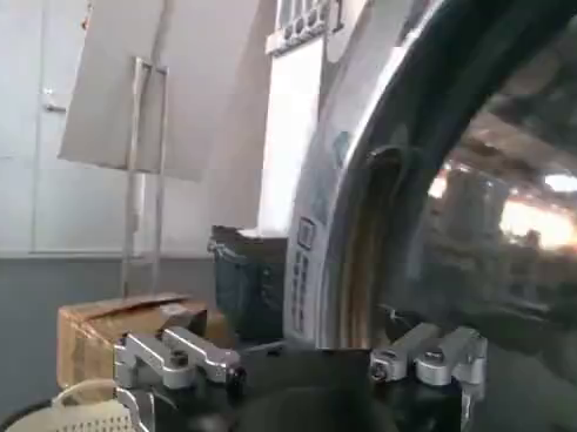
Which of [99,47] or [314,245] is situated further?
[99,47]

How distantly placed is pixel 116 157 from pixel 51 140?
1.85 m

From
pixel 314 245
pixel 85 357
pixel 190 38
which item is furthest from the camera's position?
pixel 190 38

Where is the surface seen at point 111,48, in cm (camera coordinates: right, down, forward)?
(-55.1, -51.8, 116.5)

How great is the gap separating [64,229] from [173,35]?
2108 millimetres

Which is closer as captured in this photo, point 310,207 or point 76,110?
point 310,207

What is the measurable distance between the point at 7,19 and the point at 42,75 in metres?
0.39

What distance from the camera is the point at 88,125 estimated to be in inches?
47.16

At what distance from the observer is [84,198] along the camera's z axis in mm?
2852

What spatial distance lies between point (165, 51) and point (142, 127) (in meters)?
0.27

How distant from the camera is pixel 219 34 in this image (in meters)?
1.39

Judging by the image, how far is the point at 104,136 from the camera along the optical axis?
1.24m

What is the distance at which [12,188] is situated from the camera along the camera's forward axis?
2.60 metres

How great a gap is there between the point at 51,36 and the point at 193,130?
2.03 metres

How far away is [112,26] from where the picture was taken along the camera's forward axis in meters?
1.15

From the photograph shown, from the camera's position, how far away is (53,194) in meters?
2.74

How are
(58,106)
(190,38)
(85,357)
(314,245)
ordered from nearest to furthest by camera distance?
1. (314,245)
2. (85,357)
3. (190,38)
4. (58,106)

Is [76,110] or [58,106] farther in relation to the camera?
[58,106]

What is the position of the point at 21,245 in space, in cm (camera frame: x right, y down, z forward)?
(-191.3, 21.4, 264.9)

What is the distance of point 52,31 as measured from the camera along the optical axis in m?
2.66

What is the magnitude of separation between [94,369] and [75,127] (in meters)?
0.73

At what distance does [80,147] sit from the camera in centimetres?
120.5

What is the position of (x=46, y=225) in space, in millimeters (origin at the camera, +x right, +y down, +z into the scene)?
(-1776, 73, 2724)
